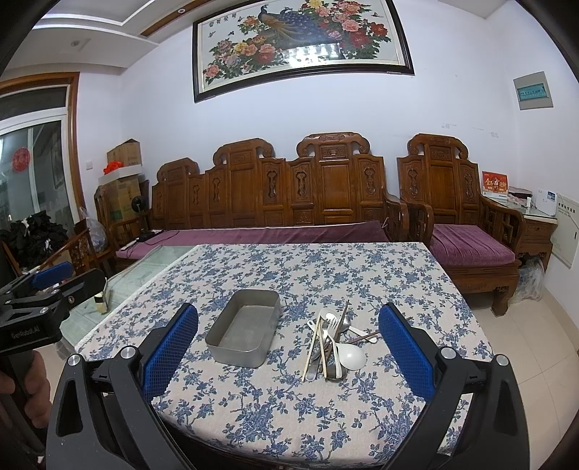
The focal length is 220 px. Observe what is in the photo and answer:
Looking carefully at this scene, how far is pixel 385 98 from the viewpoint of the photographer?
1.247 metres

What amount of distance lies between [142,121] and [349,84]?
2.086m

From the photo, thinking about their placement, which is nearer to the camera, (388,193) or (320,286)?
(320,286)

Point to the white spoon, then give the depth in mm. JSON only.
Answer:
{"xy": [349, 354], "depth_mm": 383}

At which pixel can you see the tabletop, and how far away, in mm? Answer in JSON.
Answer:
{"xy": [326, 275], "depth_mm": 706}

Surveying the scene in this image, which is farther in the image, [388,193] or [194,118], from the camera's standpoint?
[194,118]

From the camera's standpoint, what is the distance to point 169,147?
5.885 feet

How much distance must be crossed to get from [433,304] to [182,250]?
3.608ft

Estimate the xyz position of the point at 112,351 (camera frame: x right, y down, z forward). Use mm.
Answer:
(-470, 287, 405)

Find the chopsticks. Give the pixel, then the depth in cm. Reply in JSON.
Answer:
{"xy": [309, 357], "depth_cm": 40.4}

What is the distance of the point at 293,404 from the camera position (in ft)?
1.016

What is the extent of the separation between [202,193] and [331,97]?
130.4 cm

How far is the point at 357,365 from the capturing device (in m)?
0.365

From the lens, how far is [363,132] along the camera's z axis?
139.0cm

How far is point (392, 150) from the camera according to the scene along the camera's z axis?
1377 mm

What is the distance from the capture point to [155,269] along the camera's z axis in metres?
0.865

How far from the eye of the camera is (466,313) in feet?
1.374

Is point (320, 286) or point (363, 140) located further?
point (363, 140)

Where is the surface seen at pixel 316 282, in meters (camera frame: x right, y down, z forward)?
(0.085, 0.119, 0.672)

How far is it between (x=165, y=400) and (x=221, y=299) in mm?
356
